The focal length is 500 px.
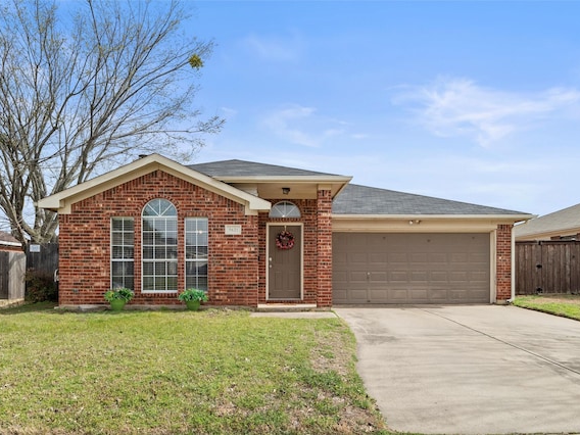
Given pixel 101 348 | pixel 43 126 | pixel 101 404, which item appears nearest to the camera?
pixel 101 404

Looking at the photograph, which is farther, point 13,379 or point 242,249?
point 242,249

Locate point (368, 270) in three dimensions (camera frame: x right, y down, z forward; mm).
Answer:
(2259, 1522, 14539)

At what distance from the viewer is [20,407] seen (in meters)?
5.13

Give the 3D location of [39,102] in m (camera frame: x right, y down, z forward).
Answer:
(-8.45, -3.87, 16.75)

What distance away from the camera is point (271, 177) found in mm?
12314

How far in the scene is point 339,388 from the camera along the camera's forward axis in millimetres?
5819

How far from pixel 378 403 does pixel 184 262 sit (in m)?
7.23

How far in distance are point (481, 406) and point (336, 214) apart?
8948 millimetres

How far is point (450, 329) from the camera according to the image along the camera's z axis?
10.0 meters

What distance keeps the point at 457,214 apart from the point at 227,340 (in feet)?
28.8

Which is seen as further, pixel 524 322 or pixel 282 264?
pixel 282 264

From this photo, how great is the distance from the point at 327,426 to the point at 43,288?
11.7 m

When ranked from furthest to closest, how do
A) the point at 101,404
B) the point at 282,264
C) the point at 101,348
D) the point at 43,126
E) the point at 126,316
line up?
the point at 43,126, the point at 282,264, the point at 126,316, the point at 101,348, the point at 101,404

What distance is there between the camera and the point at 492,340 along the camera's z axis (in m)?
8.94

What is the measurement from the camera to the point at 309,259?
1432cm

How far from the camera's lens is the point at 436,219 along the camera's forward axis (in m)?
14.4

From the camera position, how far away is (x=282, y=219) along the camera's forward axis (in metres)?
14.3

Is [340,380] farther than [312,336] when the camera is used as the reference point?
No

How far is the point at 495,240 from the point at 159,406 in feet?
39.7

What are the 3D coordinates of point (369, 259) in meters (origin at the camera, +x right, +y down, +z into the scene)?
(2.29, 1.23, 14.56)

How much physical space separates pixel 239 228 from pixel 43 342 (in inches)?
203

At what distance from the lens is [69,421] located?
4.87m
